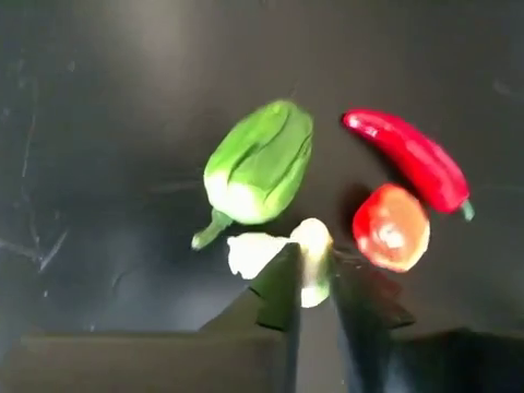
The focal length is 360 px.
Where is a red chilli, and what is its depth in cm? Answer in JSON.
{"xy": [414, 158], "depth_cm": 11.7}
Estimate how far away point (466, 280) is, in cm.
14.2
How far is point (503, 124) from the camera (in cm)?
13.8
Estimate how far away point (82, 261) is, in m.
0.11
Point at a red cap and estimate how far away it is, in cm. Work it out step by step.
Location: (392, 227)
Endpoints: (363, 204), (422, 254)
Apparent span = √((422 - 363)² + (254 - 204)²) = 77 px
Real span ≈ 2.4 cm
Depth = focal length · real span / apparent span = 360 · 2.4 / 77 = 11.2 cm
